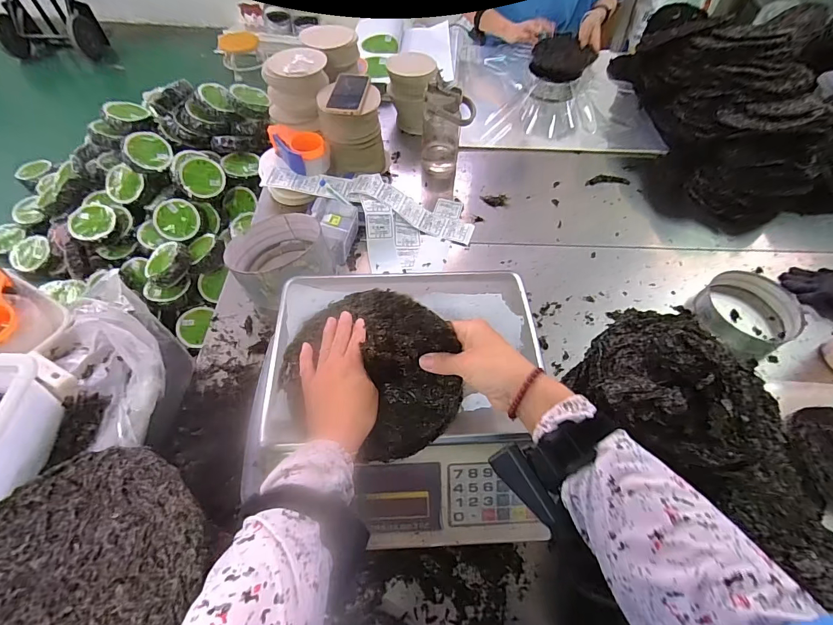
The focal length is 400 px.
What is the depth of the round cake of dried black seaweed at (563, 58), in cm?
127.8
